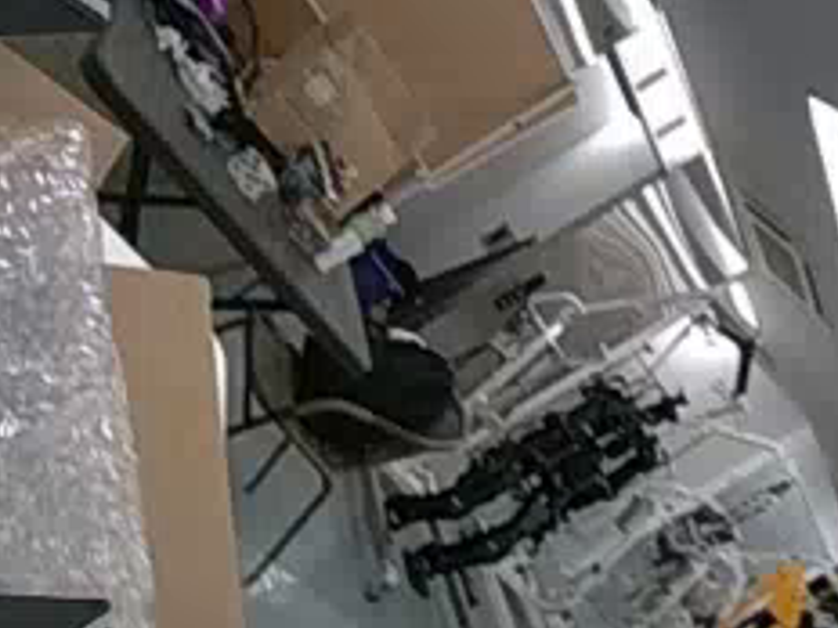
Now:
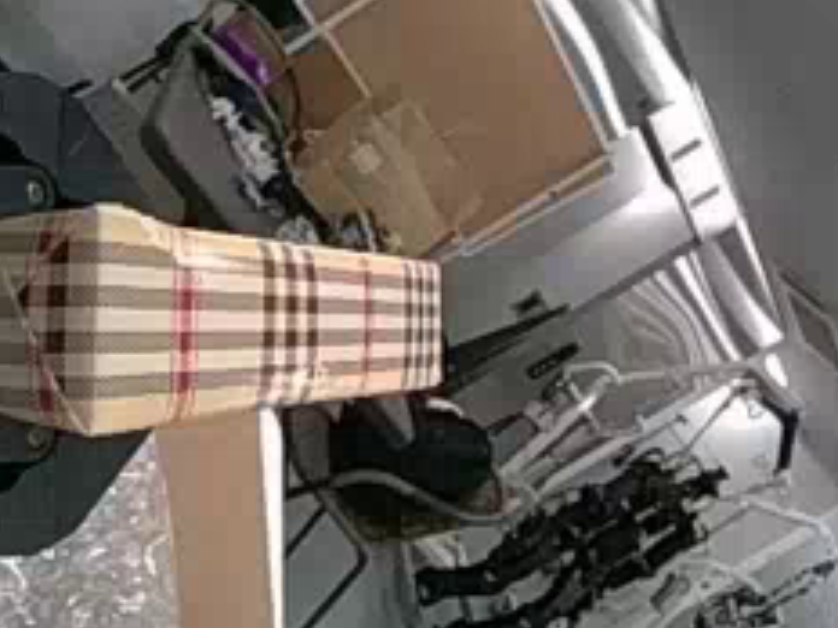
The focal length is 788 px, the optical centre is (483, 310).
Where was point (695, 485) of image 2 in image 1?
[656, 411]
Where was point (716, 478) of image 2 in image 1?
[676, 403]
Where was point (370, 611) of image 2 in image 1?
[341, 537]
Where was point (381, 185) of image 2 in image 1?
[336, 117]
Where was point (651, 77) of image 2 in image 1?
[617, 3]
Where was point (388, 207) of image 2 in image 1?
[343, 139]
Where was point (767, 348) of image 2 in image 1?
[732, 277]
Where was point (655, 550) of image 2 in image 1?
[617, 473]
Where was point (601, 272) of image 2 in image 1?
[569, 202]
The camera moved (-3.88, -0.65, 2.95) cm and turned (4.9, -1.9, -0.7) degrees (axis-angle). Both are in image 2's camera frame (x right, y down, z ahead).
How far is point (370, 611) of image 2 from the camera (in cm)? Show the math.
In image 1: (341, 537)
Lens distortion: small
Without the rotation = (341, 537) rotated by (-4.9, 1.9, 0.7) degrees = (361, 609)
Parallax in x = 361 - 370 = -9 px, too small to triangulate
Depth by eye ≈ 280.5 cm
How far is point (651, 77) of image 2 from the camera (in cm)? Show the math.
In image 1: (617, 3)
Lens distortion: small
Without the rotation = (617, 3) rotated by (-4.9, 1.9, 0.7) degrees = (643, 78)
Parallax in x = 643 - 651 = -8 px, too small to triangulate
Depth by eye ≈ 494.6 cm
